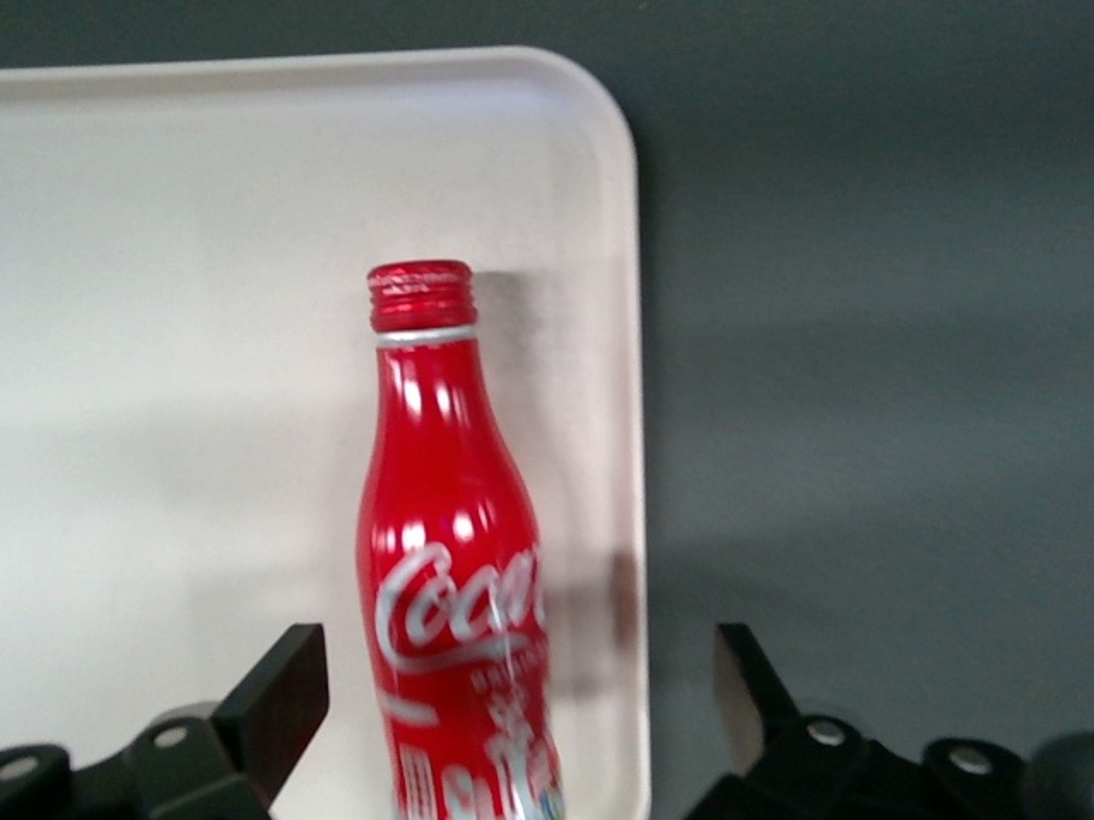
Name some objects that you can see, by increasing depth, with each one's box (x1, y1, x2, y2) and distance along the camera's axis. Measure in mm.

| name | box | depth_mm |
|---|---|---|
| red Coca-Cola bottle | [357, 260, 562, 820] | 159 |
| white tray | [0, 48, 650, 820] | 210 |

